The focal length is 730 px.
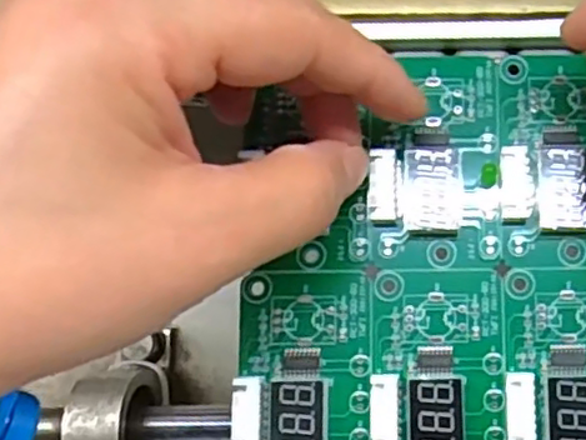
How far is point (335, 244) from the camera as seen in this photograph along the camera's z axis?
0.206 m

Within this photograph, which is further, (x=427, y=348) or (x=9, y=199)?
(x=427, y=348)

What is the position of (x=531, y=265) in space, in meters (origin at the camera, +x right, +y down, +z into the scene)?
(0.066, 0.012, 0.194)

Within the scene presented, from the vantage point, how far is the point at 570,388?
0.179m

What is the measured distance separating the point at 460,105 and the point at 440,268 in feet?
0.157

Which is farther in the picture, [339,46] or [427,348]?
[427,348]

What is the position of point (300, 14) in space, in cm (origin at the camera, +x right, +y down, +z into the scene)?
(0.2, -4.3, 16.0)

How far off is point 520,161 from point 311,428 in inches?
3.60

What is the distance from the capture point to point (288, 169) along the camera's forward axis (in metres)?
0.170

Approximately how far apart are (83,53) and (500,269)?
11.6 cm

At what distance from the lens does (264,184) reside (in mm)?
164

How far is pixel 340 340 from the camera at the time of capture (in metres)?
0.201

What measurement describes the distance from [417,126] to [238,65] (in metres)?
0.069

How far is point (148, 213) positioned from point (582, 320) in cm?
11.7

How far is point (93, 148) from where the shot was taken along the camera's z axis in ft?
0.470

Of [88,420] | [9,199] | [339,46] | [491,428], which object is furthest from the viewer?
[88,420]

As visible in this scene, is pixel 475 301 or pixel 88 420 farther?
pixel 88 420

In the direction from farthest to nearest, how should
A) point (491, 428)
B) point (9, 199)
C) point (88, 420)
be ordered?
1. point (88, 420)
2. point (491, 428)
3. point (9, 199)

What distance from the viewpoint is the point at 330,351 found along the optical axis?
200mm

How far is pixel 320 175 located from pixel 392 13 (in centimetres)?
6.1

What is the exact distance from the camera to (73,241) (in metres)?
0.142

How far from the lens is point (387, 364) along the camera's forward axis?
0.196 metres

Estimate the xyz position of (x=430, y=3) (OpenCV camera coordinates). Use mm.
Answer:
(39, -61, 204)
